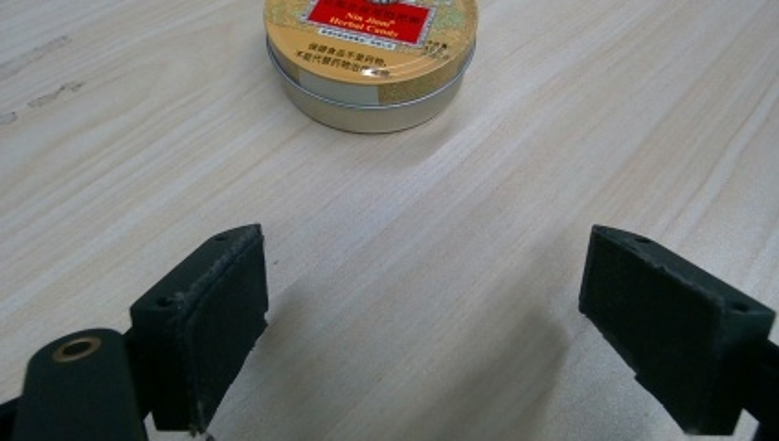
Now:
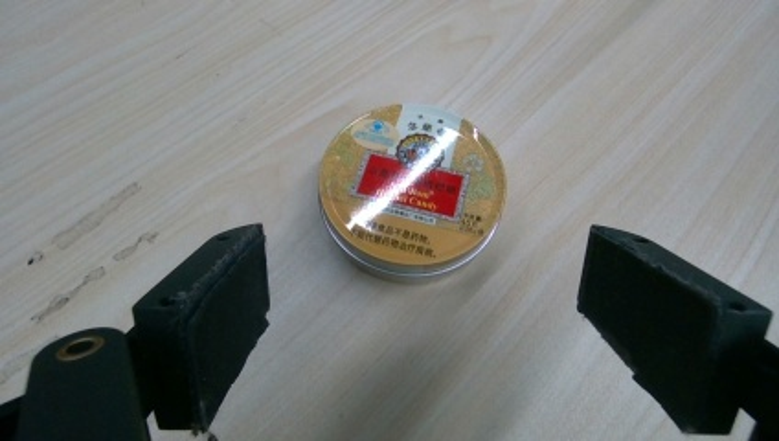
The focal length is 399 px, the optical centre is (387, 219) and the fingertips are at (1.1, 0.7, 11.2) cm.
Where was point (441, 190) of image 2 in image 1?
[404, 20]
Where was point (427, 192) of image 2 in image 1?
[387, 21]
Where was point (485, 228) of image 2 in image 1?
[452, 54]
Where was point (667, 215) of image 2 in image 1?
[661, 81]
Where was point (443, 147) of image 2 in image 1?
out of view
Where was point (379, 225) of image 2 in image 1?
[329, 48]
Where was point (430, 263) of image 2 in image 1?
[386, 83]
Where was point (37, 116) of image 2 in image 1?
out of view
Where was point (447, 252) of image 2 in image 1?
[406, 74]
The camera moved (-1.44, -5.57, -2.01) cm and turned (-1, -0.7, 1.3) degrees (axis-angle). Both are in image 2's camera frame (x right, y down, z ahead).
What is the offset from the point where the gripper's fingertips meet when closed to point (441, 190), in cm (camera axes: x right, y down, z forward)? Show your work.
Same point in image 1: (404, 20)
Lens distortion: small
Without the rotation = (404, 20) rotated by (1, 0.7, -1.3) degrees = (404, 11)
Parallax in y = 11 - 190 = -179 px
Pixels from centre = 11 - 219 = -208 px
Depth = (focal length * move down - pixels from centre * move ahead) / parallax = (399 * (-5.57) - (-208) * (-2.01)) / (-179) = (-2222.43 - 418.08) / (-179) = -2640.51 / (-179) = 14.8 cm
Right of the camera = (x - centre x) * depth / focal length = (441 - 387) * 14.8 / 399 = 2.0 cm
Down from the camera = (y - centre y) * depth / focal length = (190 - 219) * 14.8 / 399 = -1.1 cm
Offset = (right, down, depth) - fingertips = (2.0, -1.1, 14.8) - (1.1, 0.7, 11.2) = (0.9, -1.8, 3.6) cm
Would the fingertips close on that exact spot? no
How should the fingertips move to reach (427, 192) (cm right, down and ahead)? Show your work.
Same point in image 1: (387, 21)
Lens distortion: small
Without the rotation = (387, 21) rotated by (1, 0.7, -1.3) degrees = (387, 12)
Parallax in y = 12 - 192 = -180 px
Pixels from centre = 12 - 219 = -207 px
Depth = (focal length * move down - pixels from centre * move ahead) / parallax = (399 * (-5.57) - (-207) * (-2.01)) / (-180) = (-2222.43 - 416.07) / (-180) = -2638.5 / (-180) = 14.7 cm
Right of the camera = (x - centre x) * depth / focal length = (427 - 387) * 14.7 / 399 = 1.5 cm
Down from the camera = (y - centre y) * depth / focal length = (192 - 219) * 14.7 / 399 = -1.0 cm
Offset = (right, down, depth) - fingertips = (1.5, -1.0, 14.7) - (1.1, 0.7, 11.2) = (0.4, -1.7, 3.5) cm
Would the fingertips close on that exact spot? no
